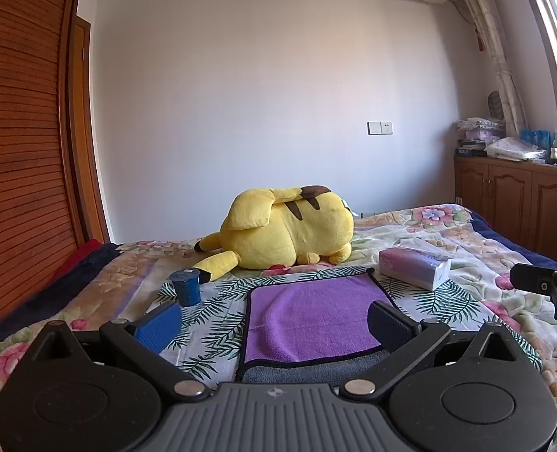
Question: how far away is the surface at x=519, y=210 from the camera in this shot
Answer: Roughly 113.2 cm.

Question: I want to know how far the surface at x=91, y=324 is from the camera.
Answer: Roughly 49.6 cm.

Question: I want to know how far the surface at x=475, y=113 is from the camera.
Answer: Roughly 163.4 cm.

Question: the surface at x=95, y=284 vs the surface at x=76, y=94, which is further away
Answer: The surface at x=76, y=94.

